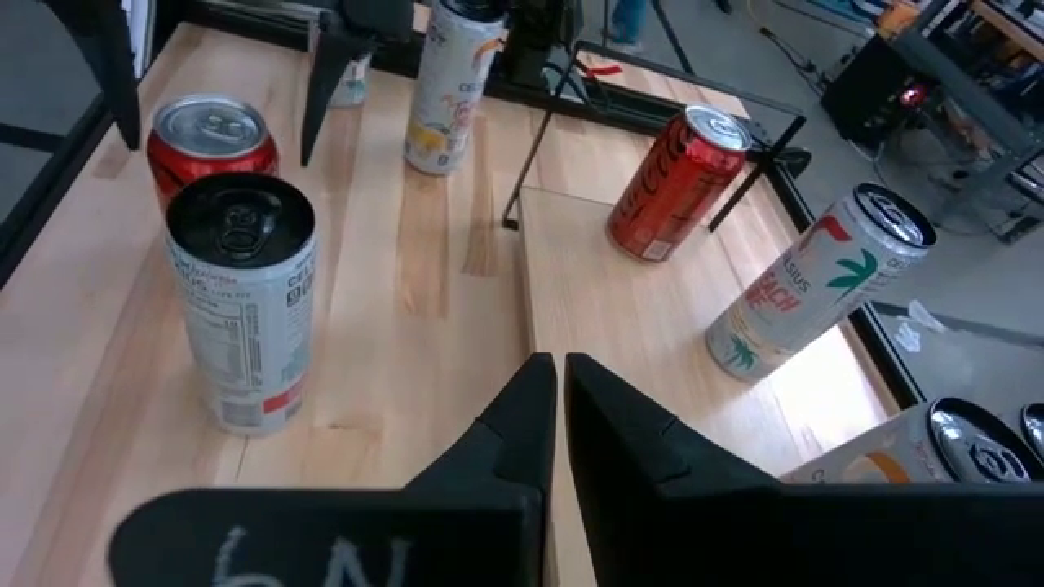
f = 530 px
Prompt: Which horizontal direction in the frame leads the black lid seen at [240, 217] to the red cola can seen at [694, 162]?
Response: right

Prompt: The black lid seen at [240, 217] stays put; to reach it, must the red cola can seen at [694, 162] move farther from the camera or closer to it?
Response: closer

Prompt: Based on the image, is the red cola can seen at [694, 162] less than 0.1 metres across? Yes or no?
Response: yes

